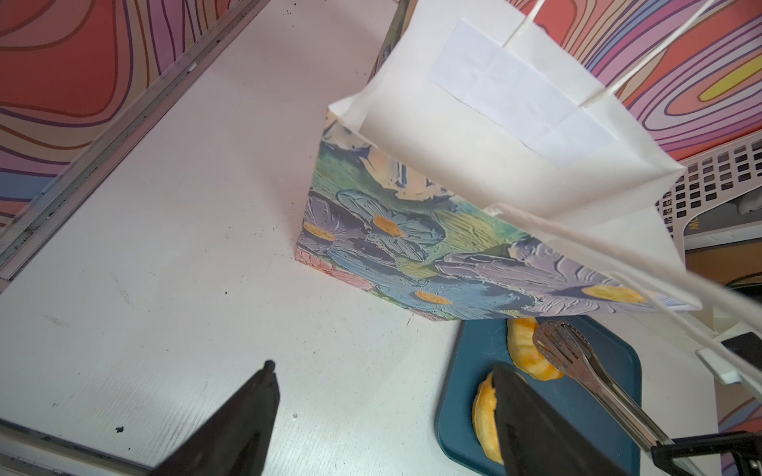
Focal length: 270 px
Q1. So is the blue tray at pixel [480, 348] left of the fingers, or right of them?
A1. right

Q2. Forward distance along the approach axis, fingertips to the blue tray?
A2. about 213 mm

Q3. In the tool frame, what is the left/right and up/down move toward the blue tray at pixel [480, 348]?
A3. right by 142 mm; down by 222 mm

